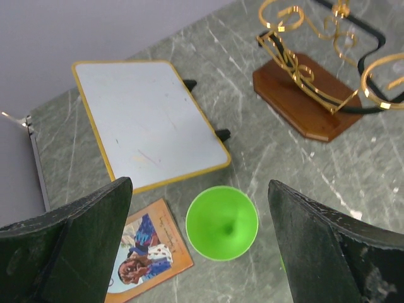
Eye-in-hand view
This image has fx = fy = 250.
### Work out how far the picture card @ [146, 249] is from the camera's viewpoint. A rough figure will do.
44 cm

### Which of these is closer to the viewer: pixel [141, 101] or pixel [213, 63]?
pixel [141, 101]

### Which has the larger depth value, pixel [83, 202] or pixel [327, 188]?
pixel [327, 188]

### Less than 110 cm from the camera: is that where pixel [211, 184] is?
yes

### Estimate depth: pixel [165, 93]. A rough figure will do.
50 cm

